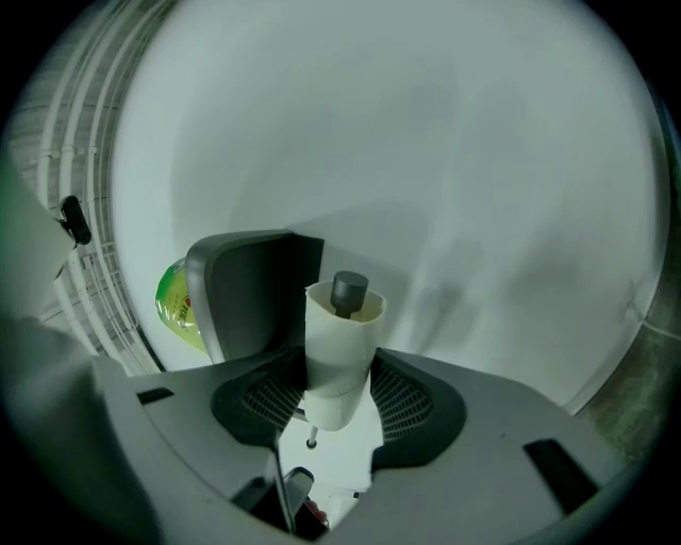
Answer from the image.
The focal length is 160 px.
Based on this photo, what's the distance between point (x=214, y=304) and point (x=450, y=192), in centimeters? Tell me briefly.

Approximately 17.4 cm.

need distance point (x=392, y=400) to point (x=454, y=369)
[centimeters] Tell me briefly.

I get 3.5 cm.

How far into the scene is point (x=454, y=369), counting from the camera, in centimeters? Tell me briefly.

The depth is 5.2 cm.

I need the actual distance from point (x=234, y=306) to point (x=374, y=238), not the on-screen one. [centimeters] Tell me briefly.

11.4 cm or so.

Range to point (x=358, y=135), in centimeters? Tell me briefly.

The depth is 10.4 cm.

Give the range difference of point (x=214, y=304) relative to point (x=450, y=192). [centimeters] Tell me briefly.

My estimate is -3.1 cm.

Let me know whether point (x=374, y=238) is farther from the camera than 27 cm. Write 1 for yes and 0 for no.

0

